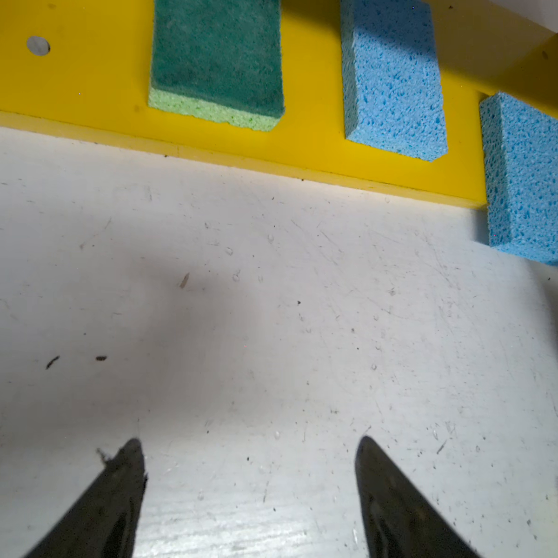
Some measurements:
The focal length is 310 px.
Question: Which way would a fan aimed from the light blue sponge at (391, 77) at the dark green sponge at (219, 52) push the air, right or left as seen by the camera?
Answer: left

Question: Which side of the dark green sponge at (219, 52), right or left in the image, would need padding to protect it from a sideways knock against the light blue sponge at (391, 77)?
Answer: right

